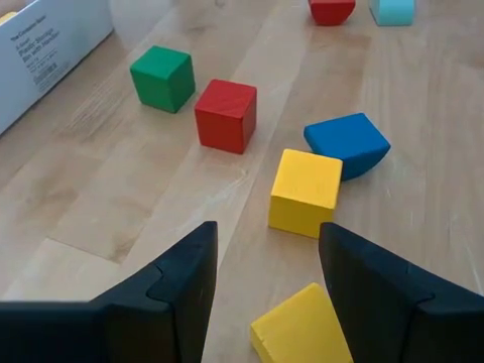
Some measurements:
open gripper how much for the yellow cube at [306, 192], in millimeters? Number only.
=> 30
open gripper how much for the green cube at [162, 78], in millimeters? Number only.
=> 40
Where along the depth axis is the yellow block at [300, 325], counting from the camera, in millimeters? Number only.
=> 115
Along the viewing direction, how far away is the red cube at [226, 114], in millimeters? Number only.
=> 182
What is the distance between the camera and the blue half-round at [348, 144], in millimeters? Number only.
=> 177
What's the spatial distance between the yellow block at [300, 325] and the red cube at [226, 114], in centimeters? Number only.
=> 11.5
